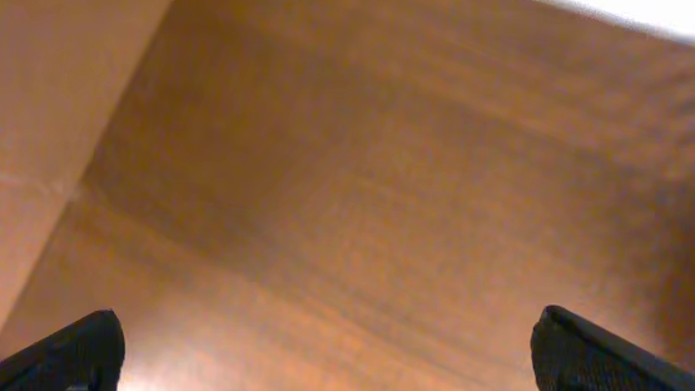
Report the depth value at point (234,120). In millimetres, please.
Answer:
Estimated at 490 millimetres.
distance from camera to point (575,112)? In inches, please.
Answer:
I'd say 17.3 inches.
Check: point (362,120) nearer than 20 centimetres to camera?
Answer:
No
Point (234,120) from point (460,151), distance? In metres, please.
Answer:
Best guess: 0.267 metres.
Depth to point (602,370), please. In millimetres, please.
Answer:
75 millimetres, roughly.
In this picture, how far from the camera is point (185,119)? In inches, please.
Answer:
The camera is 19.7 inches from point (185,119).
